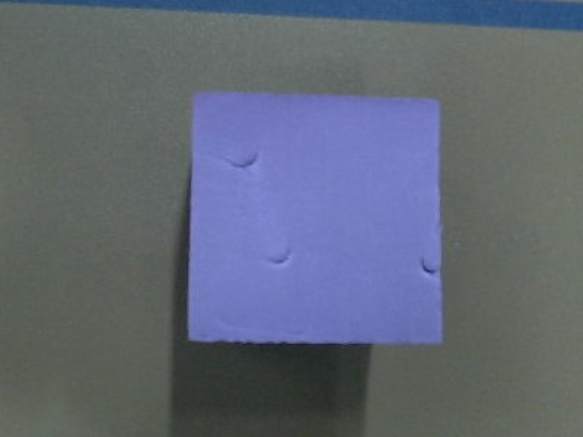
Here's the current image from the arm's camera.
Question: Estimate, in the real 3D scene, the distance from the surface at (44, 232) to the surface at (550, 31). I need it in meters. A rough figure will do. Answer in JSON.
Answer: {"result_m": 0.18}

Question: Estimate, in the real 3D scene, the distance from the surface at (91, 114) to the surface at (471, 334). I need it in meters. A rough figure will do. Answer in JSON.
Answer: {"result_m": 0.15}

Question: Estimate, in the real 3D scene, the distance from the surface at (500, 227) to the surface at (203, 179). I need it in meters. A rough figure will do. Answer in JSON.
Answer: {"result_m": 0.12}

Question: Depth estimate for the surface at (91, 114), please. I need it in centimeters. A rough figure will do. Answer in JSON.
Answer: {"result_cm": 22}

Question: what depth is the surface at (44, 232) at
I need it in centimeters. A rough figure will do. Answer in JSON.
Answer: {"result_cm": 21}

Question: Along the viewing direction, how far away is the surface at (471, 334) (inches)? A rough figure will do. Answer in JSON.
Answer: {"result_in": 9}

